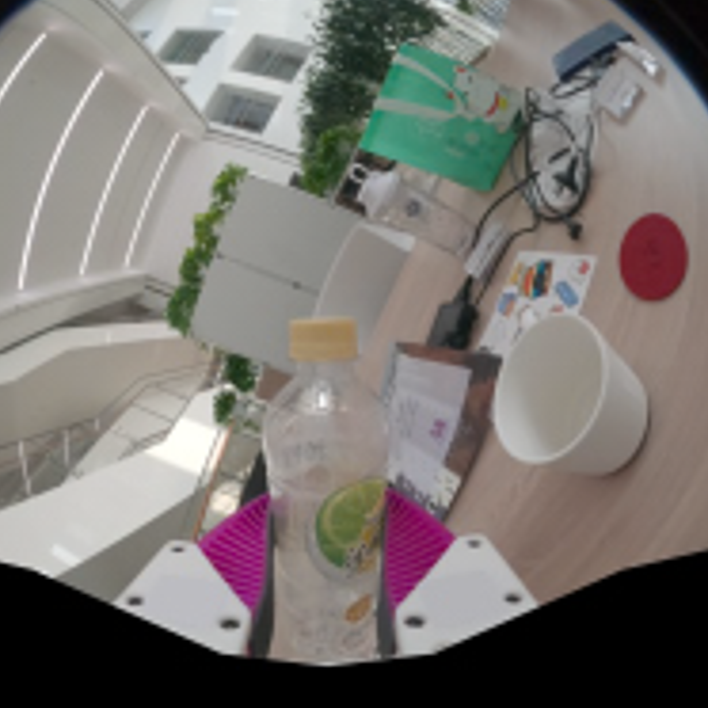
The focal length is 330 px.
So how far away from us is point x=310, y=222 in this picture? (Unit: centimetres) Leave out the unit.
266
Point x=226, y=306 to point x=173, y=127, how far? (Unit: centimetres) Leave out the unit.
657
Is the separation between point x=226, y=306 and the camera under 600cm? (yes/no)
Yes
